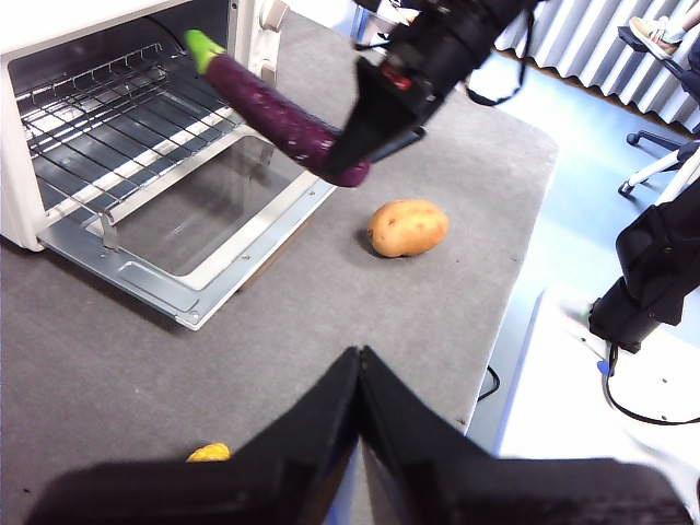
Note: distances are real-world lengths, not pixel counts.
Q1. How far would I have to move to get from the point at column 342, row 166 to the point at column 242, row 242 in a straight line?
A1. 132 mm

Q2. Can you tell me which is farther away, the point at column 290, row 279 or the point at column 342, row 166?
A2. The point at column 290, row 279

Q3. Tell me how far it is between the point at column 112, row 223 and the point at column 13, row 257.
A3. 111 mm

Q4. From the camera's point of view, which is nearer: the point at column 242, row 242 or the point at column 95, row 93?
A4. The point at column 242, row 242

Q5. Work out how far the point at column 150, row 455 is from the camera's viewpoint.
A5. 360 mm

Q6. How far away from the viewer does the point at column 112, row 223 sit?
A6. 409 mm

Q7. I need the actual distance from the point at column 150, row 455 to the point at column 95, row 93, not the on-screen one.
A7. 431 mm

Q8. The point at column 13, row 257 is how far from the camera?
A8. 441 mm

